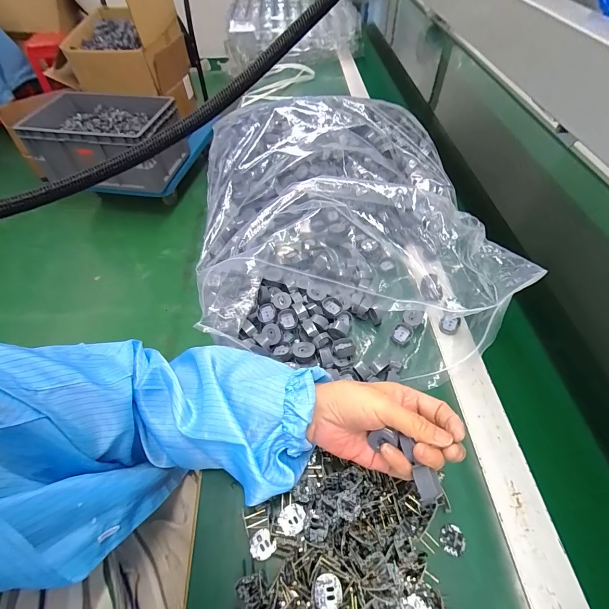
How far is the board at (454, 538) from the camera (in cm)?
31.0
